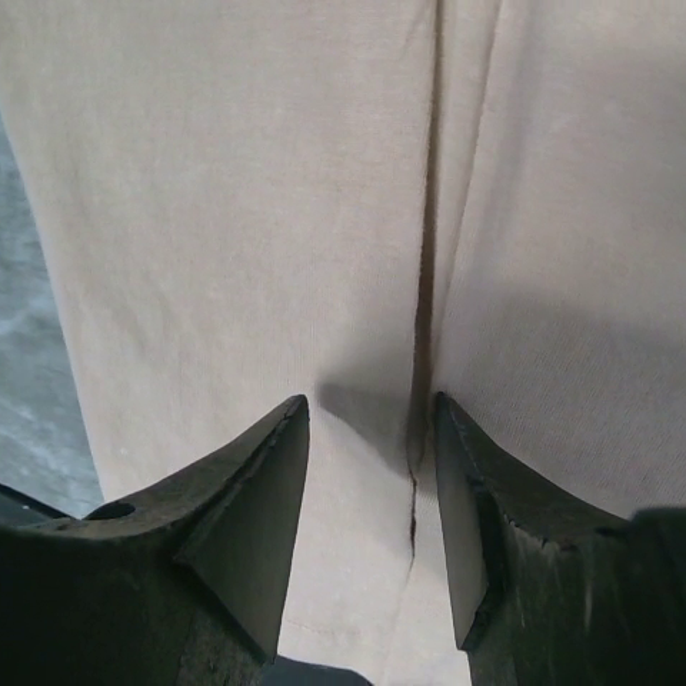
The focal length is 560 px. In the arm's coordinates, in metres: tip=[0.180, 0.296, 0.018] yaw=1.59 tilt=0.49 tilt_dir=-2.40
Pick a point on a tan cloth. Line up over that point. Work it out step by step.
Tan cloth: pixel (225, 156)
Going straight down, the gripper lands at: (374, 403)
Gap right in the image ≈ -0.038 m
Gap up in the image ≈ 0.063 m
Image right, in the arm's axes = (cos(yaw), sin(yaw)) = (cos(1.59), sin(1.59)) = (-0.019, 1.000)
Image up, in the arm's axes = (-sin(yaw), cos(yaw)) = (-1.000, -0.019)
Move = gap right · image right + gap up · image up = -0.038 · (-0.019, 1.000) + 0.063 · (-1.000, -0.019) = (-0.062, -0.039) m
Goal = tip + move = (0.180, 0.296) + (-0.062, -0.039) = (0.118, 0.257) m
Length of the move = √((-0.062)² + (-0.039)²) = 0.073 m
Lined up before moving (within 0.02 m)? 0.073 ≥ 0.02, so no
